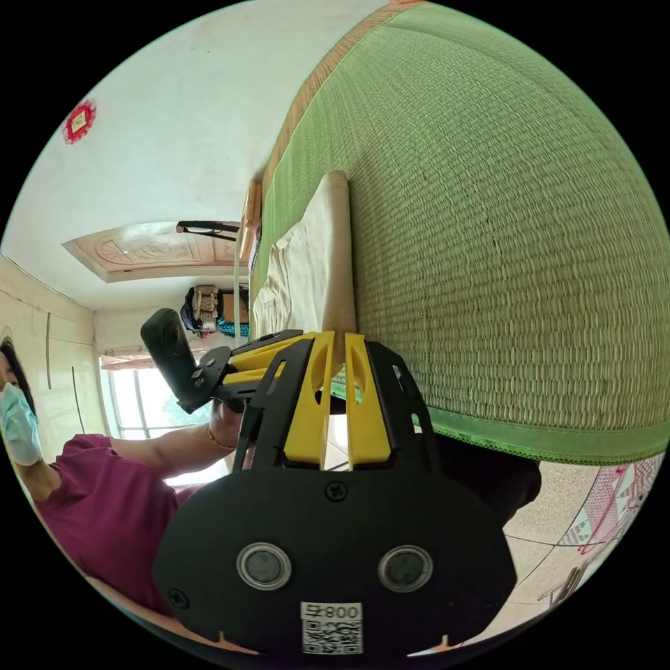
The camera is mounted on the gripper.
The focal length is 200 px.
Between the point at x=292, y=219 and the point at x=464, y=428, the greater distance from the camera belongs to the point at x=292, y=219.
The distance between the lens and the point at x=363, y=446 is 6.4 cm.
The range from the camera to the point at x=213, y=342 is 314.6 cm.
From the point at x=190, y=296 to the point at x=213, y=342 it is 110.1 cm.
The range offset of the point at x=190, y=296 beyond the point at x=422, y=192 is 213.5 cm.
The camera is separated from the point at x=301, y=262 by 34.7 cm.
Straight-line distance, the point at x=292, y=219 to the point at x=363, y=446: 56.3 cm.
